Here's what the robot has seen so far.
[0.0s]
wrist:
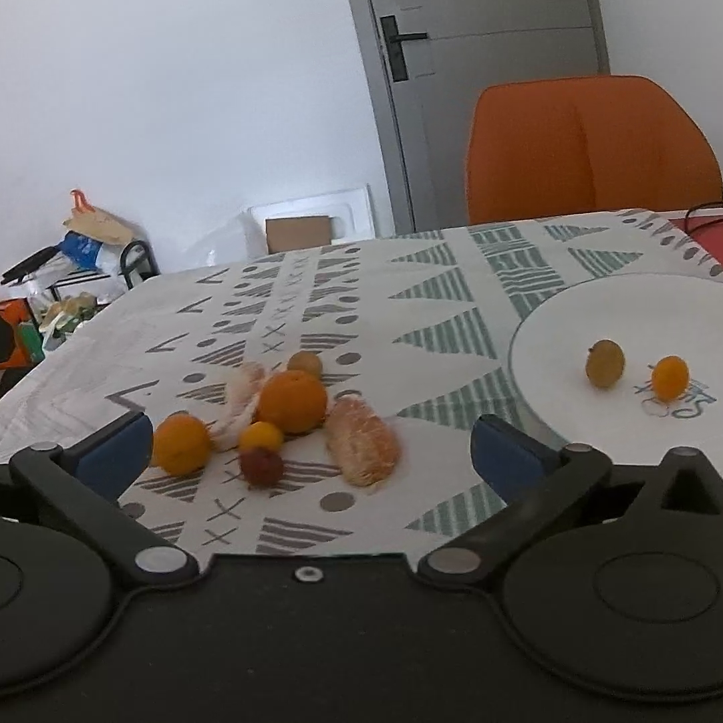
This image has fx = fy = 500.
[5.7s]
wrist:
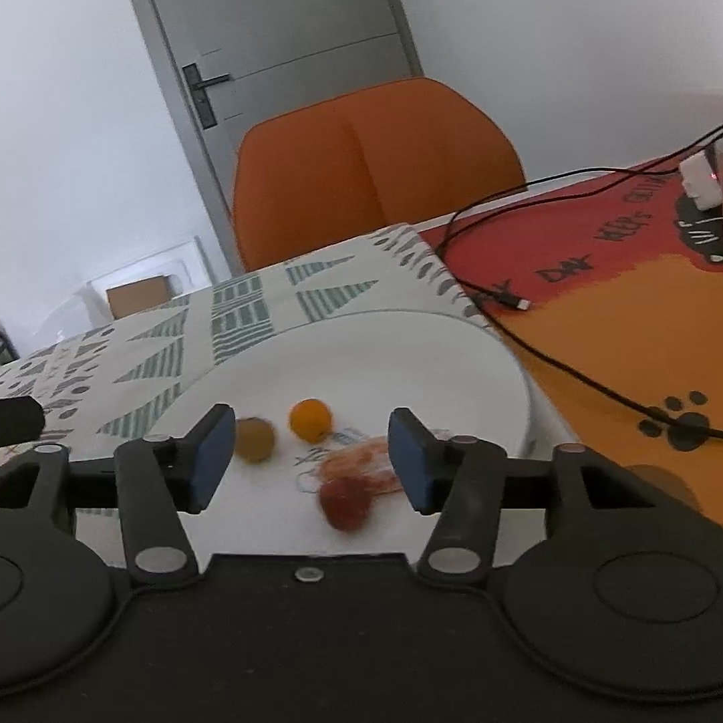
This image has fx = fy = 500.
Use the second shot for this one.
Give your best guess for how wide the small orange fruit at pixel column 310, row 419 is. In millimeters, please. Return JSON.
{"result_mm": 26}
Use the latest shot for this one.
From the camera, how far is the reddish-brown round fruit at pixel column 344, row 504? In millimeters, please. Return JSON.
{"result_mm": 208}
